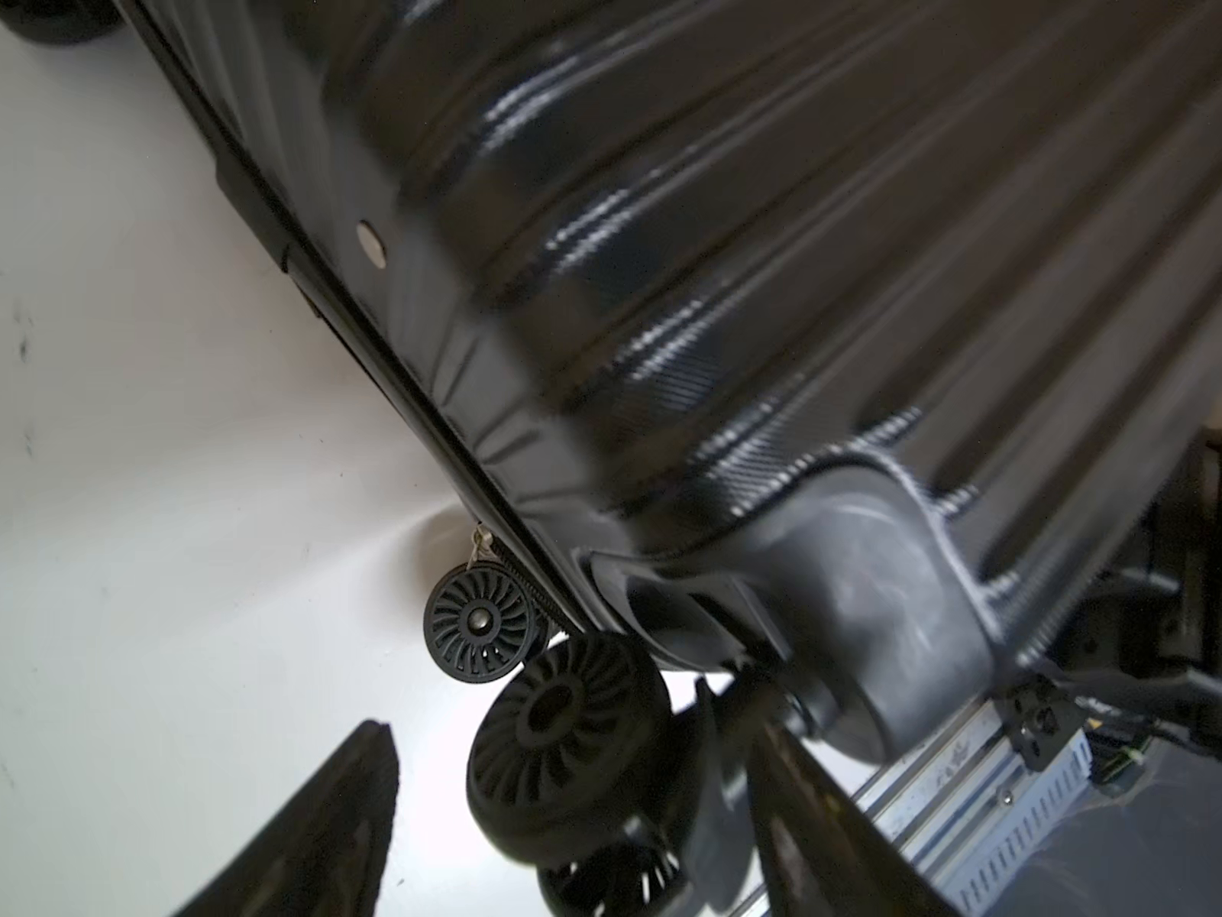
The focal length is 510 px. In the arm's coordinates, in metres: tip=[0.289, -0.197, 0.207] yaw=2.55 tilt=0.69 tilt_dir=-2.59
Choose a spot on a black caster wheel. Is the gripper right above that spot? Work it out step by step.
Black caster wheel: pixel (628, 880)
Spot straight below the gripper: (522, 685)
Gap right in the image ≈ 0.018 m
Gap up in the image ≈ -0.034 m
Image right, in the arm's axes = (cos(yaw), sin(yaw)) = (cos(2.55), sin(2.55)) = (-0.830, 0.558)
Image up, in the arm's axes = (-sin(yaw), cos(yaw)) = (-0.558, -0.830)
Move = gap right × image right + gap up × image up = 0.018 × (-0.830, 0.558) + (-0.034) × (-0.558, -0.830) = (0.004, 0.038) m
Target = tip + move = (0.289, -0.197) + (0.004, 0.038) = (0.293, -0.159) m
Distance to move = √(0.004² + 0.038²) = 0.038 m
Lined up (within 0.02 m)? 0.038 ≥ 0.02, so no
